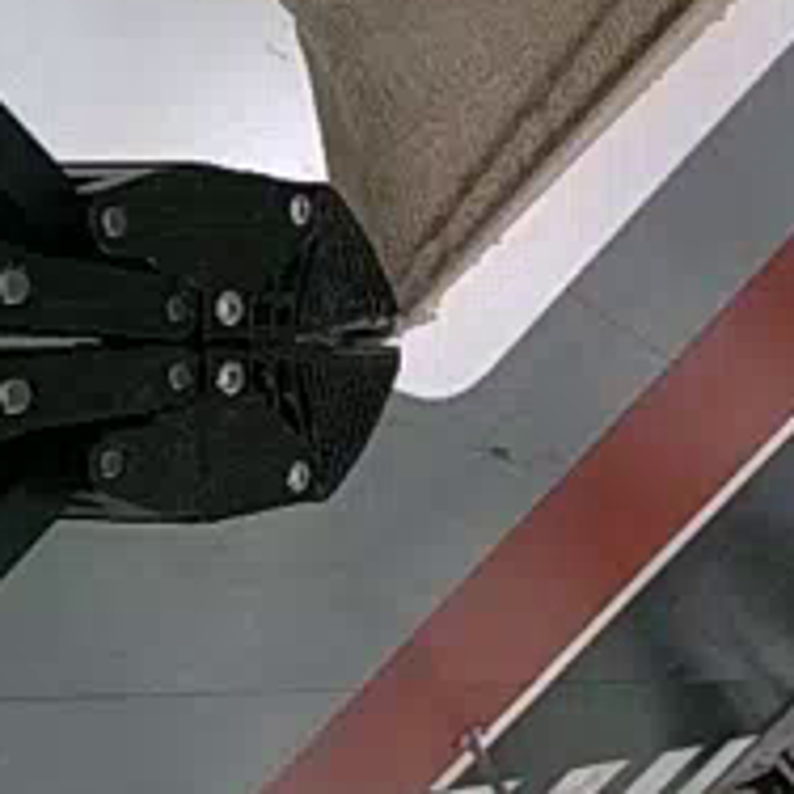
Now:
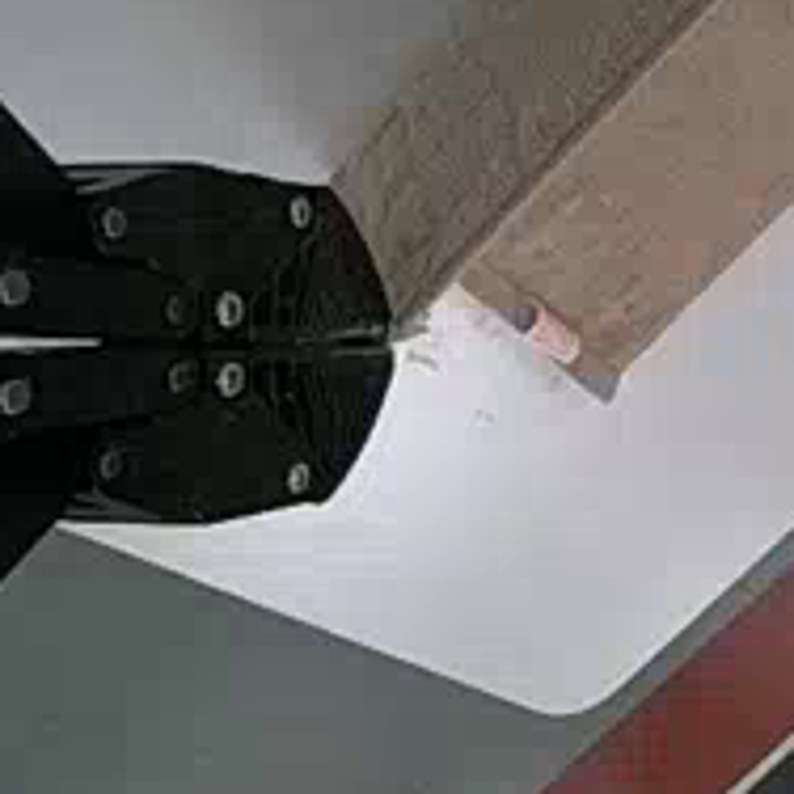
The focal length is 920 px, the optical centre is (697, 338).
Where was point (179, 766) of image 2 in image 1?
[118, 557]
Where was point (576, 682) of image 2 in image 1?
[443, 359]
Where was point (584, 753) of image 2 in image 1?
[522, 520]
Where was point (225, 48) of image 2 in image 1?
out of view
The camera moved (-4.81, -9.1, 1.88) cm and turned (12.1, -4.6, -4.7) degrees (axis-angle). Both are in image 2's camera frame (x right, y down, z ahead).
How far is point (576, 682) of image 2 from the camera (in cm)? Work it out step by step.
In image 1: (443, 359)
Lens distortion: small
With the camera's turn undone = (443, 359) rotated by (-12.1, 4.6, 4.7) degrees = (507, 537)
Disparity in y = 537 - 682 = -145 px
Pixels from centre = 537 - 338 = 199 px
Depth = (focal length * move down - pixels from centre * move ahead) / disparity = (920 * (-9.1) - 199 * 1.88) / (-145) = (-8372 - 374.12) / (-145) = -8746.12 / (-145) = 60.3 cm
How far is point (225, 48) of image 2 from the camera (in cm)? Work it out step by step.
In image 1: out of view, so can't triangulate
Depth by eye ~ 29.3 cm
